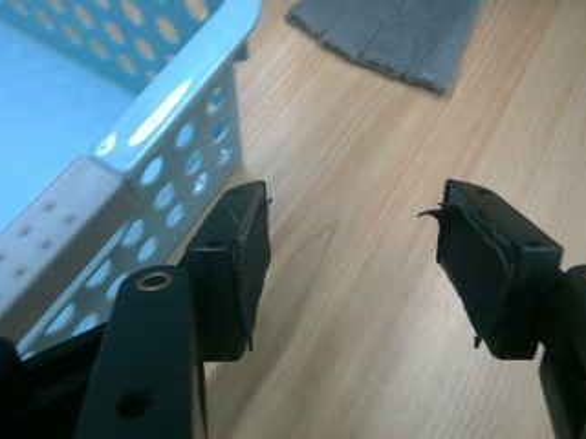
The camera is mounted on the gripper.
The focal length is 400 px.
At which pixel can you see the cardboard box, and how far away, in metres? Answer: Not in the image.
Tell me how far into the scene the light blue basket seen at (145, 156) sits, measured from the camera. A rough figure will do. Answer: 0.09 m.
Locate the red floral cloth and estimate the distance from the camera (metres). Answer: No red floral cloth in this image.
